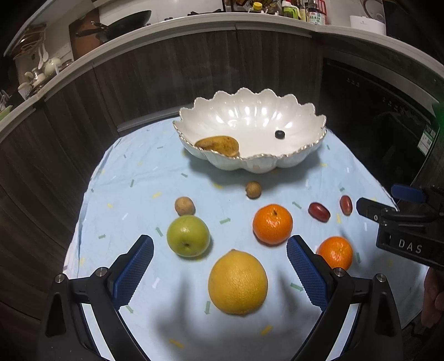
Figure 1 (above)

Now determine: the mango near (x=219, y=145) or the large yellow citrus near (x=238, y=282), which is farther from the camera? mango
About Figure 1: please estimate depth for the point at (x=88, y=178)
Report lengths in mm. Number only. 801
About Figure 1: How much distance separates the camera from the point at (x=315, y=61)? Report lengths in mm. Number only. 537
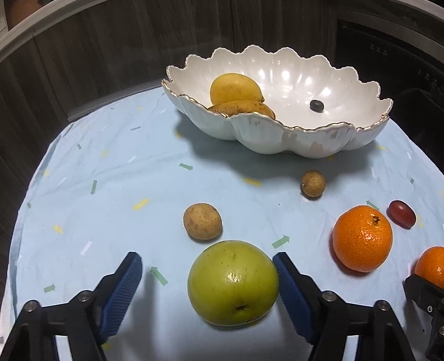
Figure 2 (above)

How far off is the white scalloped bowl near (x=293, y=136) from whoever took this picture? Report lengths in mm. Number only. 144
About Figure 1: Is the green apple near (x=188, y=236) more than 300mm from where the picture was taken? No.
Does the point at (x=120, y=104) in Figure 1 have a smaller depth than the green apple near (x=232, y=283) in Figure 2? No.
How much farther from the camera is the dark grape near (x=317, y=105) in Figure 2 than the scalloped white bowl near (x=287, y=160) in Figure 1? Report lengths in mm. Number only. 42
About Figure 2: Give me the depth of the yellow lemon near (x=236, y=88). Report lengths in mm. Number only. 213
